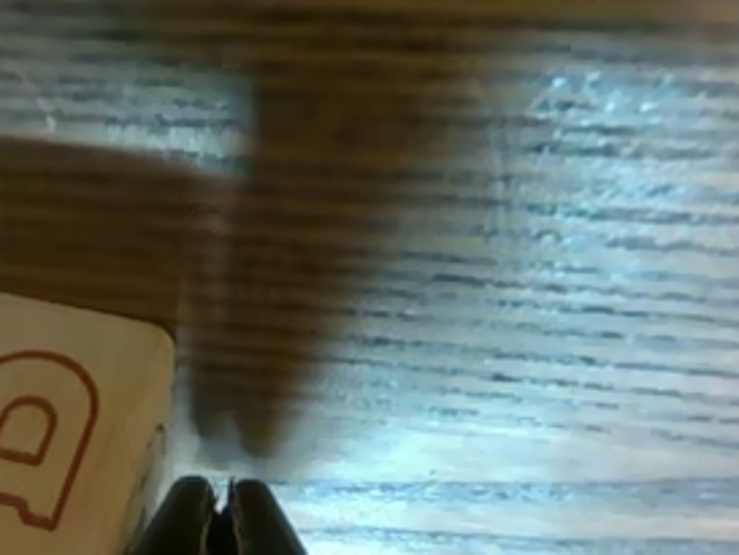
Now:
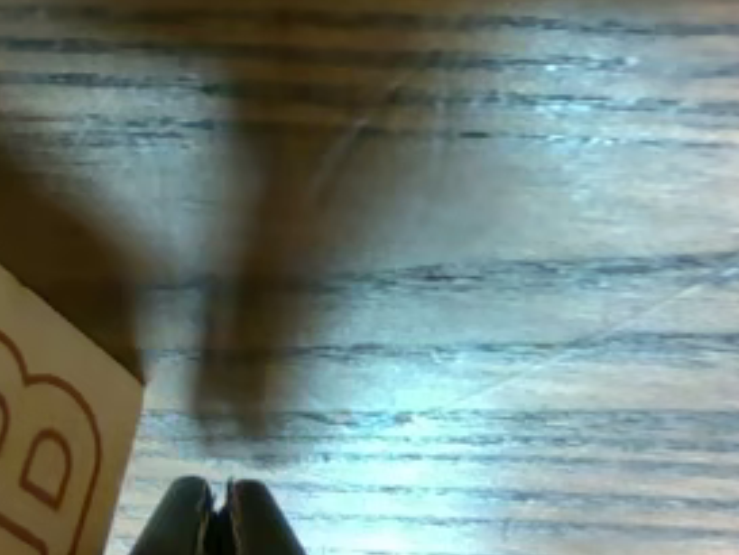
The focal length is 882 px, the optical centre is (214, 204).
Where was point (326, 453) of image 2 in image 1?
out of view
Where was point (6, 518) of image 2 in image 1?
moved
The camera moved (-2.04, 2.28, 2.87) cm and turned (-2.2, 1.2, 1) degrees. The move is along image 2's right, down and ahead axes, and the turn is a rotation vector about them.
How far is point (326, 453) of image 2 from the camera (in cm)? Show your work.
Same point in image 1: out of view, so can't triangulate
Depth by eye ≈ 9.7 cm
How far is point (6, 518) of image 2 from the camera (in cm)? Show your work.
Same point in image 1: it moved, so can't triangulate
Depth by eye ≈ 7.5 cm
